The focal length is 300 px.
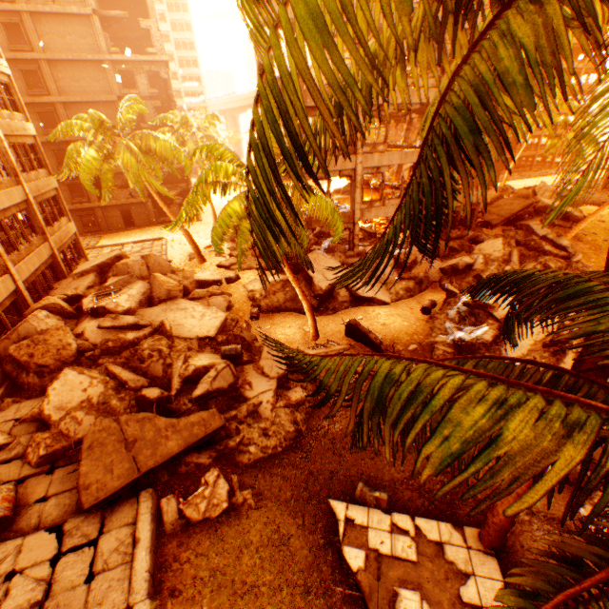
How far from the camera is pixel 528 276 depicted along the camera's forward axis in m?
2.10

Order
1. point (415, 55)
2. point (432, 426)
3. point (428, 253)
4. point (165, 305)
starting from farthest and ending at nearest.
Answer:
point (165, 305) > point (428, 253) > point (415, 55) > point (432, 426)

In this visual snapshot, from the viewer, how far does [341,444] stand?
998cm

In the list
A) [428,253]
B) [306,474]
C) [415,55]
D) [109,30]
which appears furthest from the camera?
[109,30]

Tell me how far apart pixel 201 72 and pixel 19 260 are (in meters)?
72.9

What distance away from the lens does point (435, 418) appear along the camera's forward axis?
2.34m

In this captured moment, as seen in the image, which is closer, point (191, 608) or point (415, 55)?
point (415, 55)

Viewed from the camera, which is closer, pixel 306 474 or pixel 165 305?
pixel 306 474

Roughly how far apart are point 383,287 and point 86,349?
47.9 feet

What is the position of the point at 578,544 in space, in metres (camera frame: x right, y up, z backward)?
(1.42, -1.25, -1.58)

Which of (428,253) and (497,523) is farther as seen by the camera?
(497,523)

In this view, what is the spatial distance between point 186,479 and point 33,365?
25.7ft

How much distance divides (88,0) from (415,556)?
42246 millimetres

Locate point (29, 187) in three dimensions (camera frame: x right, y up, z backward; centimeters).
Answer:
(-1496, 635, -1659)

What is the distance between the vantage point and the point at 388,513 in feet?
25.9

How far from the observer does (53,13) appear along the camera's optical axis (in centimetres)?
2555

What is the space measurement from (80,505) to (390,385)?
33.7 feet

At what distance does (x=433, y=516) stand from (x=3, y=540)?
10727 millimetres

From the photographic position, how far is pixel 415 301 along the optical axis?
55.4 feet

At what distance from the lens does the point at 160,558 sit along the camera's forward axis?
22.9ft

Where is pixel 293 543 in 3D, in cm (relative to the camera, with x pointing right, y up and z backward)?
(-27, -581, -739)

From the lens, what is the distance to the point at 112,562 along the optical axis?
22.1 feet

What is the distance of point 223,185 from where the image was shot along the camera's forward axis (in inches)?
438
